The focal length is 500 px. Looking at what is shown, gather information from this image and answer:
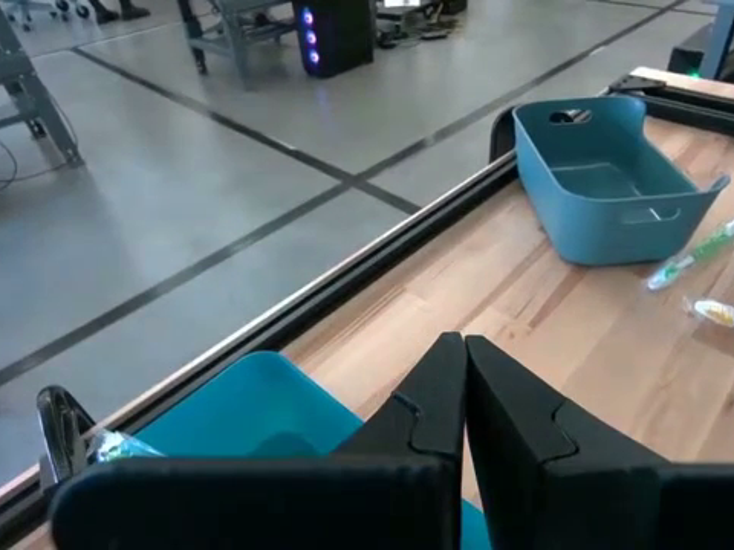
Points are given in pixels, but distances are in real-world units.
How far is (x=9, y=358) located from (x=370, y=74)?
2770mm

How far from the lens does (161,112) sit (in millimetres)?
3331

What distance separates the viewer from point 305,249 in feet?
6.591

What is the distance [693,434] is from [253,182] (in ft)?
7.871

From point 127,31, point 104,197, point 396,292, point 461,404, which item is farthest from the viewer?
point 127,31

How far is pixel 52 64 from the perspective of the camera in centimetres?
428.3

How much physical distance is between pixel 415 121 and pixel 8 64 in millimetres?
2064

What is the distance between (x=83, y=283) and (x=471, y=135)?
195.6cm

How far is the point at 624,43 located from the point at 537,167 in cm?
402.5

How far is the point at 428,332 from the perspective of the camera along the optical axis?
1.297 feet

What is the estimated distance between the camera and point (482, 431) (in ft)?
0.267

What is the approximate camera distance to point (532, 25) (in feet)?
13.559

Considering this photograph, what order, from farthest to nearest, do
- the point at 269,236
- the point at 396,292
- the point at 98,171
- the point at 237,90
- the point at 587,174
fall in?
the point at 237,90 > the point at 98,171 > the point at 269,236 > the point at 587,174 > the point at 396,292

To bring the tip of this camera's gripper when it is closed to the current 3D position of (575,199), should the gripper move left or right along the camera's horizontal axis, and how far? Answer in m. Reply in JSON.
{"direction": "right", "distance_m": 0.144}

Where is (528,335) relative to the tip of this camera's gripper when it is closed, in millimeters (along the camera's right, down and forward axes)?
(106, 28, 271)

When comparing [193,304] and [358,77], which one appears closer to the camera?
[193,304]

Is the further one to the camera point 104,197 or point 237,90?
point 237,90

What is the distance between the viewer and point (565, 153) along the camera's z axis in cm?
54.1

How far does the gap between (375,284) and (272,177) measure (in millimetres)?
2188

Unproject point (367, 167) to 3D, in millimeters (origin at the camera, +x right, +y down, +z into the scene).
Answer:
(10, -542, 2512)

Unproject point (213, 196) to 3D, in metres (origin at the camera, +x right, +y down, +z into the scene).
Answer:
(-0.720, -0.372, 2.430)

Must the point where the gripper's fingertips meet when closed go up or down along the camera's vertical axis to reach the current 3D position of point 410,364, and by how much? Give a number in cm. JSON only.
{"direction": "down", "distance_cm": 4.8}

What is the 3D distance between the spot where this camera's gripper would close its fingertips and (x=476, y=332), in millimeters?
290

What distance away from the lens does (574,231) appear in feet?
1.328

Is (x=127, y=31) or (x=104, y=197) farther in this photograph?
(x=127, y=31)

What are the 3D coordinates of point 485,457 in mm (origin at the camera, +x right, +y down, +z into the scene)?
(20, 30, 80)

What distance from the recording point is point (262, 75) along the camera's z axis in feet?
12.182
